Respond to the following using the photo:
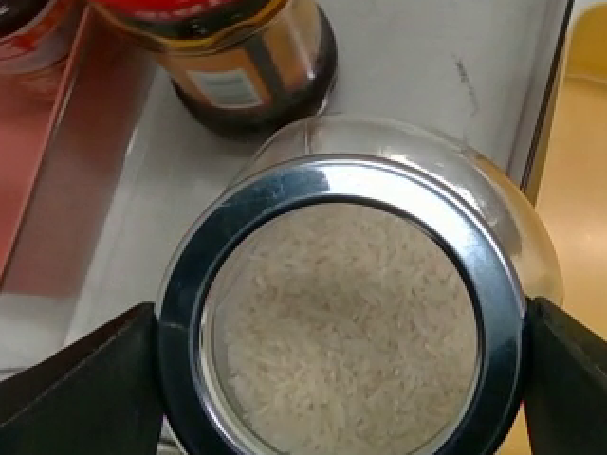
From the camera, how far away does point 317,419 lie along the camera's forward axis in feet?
0.455

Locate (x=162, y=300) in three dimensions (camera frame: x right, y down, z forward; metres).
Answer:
(-0.026, 0.014, 0.143)

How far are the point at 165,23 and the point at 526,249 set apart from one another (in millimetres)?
103

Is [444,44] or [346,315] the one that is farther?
[444,44]

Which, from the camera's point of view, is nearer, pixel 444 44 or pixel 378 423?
pixel 378 423

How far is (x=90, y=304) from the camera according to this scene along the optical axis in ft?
1.015

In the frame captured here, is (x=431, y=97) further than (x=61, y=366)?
Yes

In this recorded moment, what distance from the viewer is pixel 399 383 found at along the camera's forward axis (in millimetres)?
137

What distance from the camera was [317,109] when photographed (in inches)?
11.60

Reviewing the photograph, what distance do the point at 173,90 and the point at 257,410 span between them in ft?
0.674

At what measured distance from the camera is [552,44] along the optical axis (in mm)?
306

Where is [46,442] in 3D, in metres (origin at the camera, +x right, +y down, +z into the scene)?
(-0.032, 0.027, 0.096)

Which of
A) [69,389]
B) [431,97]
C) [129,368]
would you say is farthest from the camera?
[431,97]

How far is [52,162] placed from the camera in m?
0.263

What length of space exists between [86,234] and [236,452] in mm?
183

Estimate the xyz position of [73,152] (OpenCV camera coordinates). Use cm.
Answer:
(-8.2, -2.7, 27.5)

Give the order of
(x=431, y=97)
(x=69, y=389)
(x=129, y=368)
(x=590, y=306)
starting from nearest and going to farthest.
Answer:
(x=69, y=389), (x=129, y=368), (x=590, y=306), (x=431, y=97)

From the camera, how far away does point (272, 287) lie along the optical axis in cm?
14.1

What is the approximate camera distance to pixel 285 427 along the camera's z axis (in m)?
0.139

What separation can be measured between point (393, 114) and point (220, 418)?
19.6cm

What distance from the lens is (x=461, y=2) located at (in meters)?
0.313

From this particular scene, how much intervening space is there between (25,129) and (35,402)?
0.824ft

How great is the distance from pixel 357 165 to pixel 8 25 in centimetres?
16.7
